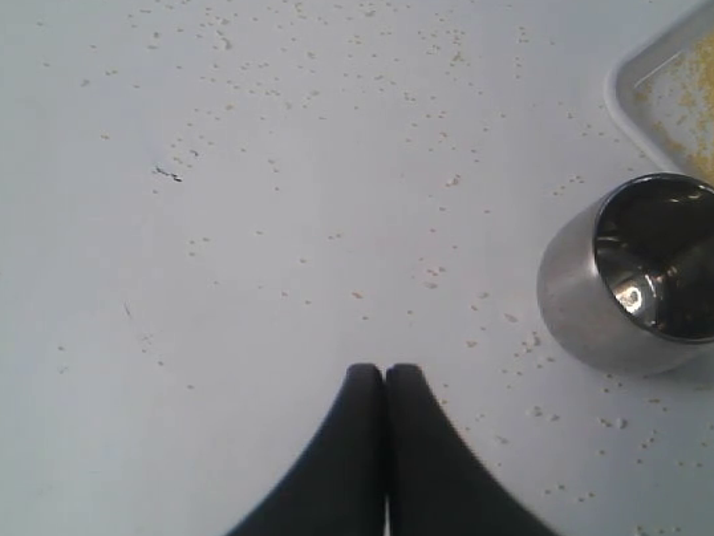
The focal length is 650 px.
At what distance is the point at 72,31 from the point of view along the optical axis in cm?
35.7

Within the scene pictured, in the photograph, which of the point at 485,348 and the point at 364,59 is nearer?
the point at 485,348

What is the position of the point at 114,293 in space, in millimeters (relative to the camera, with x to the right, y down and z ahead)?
(-114, 12, 313)

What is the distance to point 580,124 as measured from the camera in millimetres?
357

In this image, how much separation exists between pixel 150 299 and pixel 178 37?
0.490 ft

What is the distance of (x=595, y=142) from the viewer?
1.161 ft

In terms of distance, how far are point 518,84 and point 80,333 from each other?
262 mm

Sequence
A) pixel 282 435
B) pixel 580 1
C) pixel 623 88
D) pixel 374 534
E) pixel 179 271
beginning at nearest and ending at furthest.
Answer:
pixel 374 534, pixel 282 435, pixel 179 271, pixel 623 88, pixel 580 1

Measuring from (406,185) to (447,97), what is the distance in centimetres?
6.0

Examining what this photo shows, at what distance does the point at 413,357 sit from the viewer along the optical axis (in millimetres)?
311

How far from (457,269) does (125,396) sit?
6.51 inches

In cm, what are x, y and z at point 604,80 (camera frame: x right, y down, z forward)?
(13.6, -10.3, 35.4)

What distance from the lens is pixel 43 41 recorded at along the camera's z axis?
0.354 metres

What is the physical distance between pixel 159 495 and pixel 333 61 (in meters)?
0.235

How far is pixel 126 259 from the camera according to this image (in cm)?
31.8

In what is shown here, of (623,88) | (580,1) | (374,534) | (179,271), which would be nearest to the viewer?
(374,534)

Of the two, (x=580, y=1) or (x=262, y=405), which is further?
(x=580, y=1)

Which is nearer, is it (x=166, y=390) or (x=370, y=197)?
(x=166, y=390)

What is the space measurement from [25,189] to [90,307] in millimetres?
71

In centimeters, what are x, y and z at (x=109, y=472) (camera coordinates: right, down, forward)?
(-10.5, 8.7, 28.8)

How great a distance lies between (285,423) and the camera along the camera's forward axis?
0.298m

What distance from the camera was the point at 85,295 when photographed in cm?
31.2

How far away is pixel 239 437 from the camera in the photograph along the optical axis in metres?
0.295
